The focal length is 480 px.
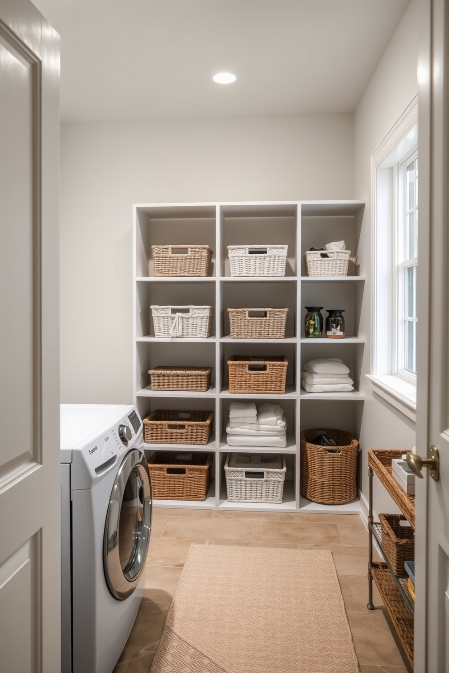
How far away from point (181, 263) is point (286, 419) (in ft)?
4.47

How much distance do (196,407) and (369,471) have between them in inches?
68.9

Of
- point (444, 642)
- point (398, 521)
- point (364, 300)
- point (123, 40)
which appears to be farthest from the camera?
point (364, 300)

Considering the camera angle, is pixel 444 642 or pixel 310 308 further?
pixel 310 308

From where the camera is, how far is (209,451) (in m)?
3.13

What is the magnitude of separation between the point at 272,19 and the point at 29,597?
8.02 feet

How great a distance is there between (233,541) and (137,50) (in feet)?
8.84

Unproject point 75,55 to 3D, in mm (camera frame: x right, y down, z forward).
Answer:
(-794, -1501, 2588)

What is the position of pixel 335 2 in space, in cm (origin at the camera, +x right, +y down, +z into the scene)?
(48, -145, 211)

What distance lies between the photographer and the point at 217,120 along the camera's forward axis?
341cm

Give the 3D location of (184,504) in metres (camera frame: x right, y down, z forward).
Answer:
(-0.26, 1.09, 3.15)

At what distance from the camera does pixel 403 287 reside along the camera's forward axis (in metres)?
2.63

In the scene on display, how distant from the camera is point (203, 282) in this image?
342 centimetres

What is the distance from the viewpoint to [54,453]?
1091 millimetres

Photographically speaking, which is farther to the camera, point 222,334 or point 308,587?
point 222,334

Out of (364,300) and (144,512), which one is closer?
(144,512)

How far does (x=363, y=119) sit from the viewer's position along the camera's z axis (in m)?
3.05

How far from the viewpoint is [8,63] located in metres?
0.88

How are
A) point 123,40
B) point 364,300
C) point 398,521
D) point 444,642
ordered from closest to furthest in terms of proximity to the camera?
point 444,642 → point 398,521 → point 123,40 → point 364,300

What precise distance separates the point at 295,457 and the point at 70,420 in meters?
1.73

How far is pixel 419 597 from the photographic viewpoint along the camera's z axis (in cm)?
111

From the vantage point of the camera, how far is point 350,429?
3459mm

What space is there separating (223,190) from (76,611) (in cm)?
275
